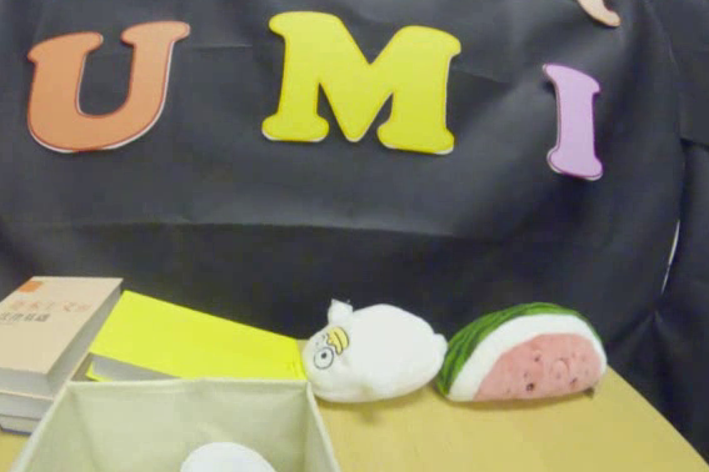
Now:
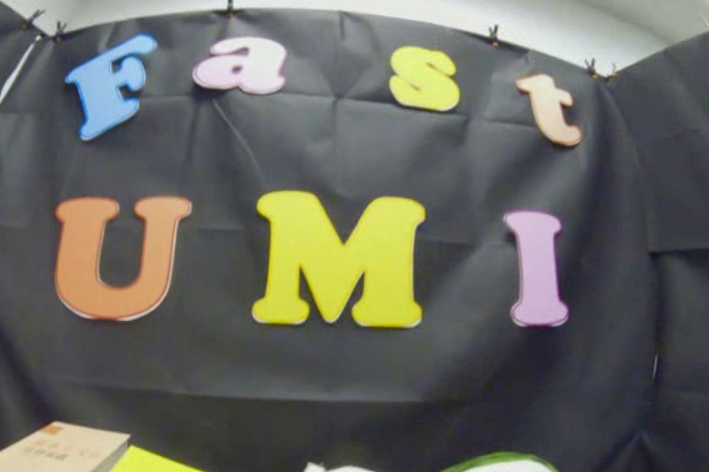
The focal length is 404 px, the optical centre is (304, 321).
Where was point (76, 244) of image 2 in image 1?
[52, 79]
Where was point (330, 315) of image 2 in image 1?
[353, 134]
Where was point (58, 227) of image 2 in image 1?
[30, 69]
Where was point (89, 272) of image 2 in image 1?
[67, 105]
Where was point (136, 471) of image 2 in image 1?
[134, 324]
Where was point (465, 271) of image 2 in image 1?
[502, 109]
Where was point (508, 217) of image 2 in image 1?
[547, 67]
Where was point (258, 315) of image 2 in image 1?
[269, 132]
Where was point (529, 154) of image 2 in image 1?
[569, 20]
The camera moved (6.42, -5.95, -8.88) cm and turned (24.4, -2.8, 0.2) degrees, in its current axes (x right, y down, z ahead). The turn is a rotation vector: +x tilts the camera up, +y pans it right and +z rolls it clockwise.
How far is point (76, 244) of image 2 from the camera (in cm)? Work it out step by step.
Same point in image 1: (52, 79)
Lens distortion: too large to triangulate
Estimated depth: about 75.9 cm
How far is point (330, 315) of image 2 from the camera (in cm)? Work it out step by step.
Same point in image 1: (353, 134)
Lens distortion: too large to triangulate
Estimated depth: about 79.7 cm
